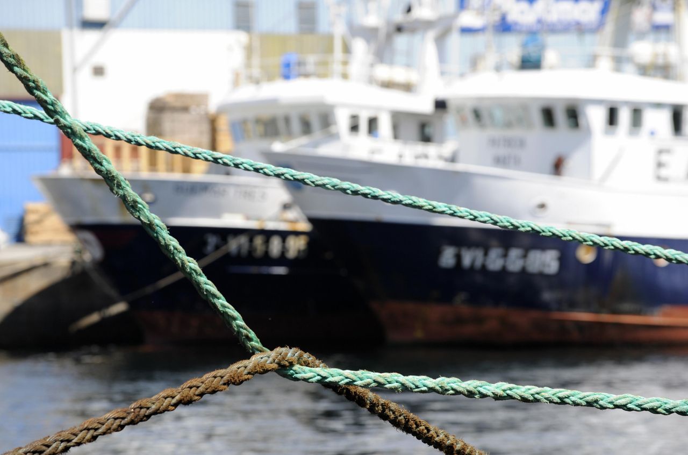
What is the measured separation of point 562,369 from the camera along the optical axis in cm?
3002

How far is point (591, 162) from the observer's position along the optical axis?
3478 centimetres

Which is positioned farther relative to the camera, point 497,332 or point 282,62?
point 282,62

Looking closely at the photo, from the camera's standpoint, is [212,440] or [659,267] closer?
[212,440]

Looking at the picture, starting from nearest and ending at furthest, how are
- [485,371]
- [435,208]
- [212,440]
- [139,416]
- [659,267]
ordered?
[139,416] < [435,208] < [212,440] < [485,371] < [659,267]

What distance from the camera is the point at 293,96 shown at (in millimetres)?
38687

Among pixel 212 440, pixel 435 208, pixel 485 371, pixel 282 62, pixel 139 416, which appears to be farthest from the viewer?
pixel 282 62

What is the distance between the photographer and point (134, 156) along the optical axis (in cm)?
4519

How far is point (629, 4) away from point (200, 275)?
119ft

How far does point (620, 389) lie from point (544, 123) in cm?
965

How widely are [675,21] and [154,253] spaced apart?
35.7 feet

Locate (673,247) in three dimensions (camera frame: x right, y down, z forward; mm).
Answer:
(5364, 320, 33812)

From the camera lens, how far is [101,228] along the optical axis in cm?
3616

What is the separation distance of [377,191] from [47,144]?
57.2 meters

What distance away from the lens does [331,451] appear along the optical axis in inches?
824

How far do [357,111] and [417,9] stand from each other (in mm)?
4868

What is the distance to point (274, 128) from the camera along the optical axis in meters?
40.9

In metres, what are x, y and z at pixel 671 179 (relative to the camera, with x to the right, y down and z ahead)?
(5.47, -0.80, 34.72)

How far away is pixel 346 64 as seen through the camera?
53312mm

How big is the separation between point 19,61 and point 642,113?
31.2 meters

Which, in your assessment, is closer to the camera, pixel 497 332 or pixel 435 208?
pixel 435 208

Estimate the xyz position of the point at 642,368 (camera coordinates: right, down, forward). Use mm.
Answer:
(4368, 2064, 30359)

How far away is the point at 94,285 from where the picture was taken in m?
38.2
